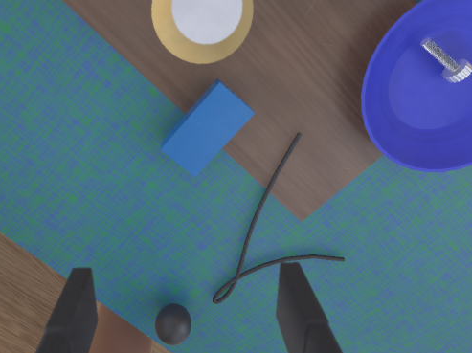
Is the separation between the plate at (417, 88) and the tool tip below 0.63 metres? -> Yes.
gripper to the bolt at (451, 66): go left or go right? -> Right.
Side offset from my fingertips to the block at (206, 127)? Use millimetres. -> Right: 19 millimetres.
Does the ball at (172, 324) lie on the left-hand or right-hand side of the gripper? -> Left.
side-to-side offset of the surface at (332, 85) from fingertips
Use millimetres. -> Right: 133 millimetres.
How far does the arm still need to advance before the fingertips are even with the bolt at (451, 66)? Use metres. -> Approx. 0.175 metres.
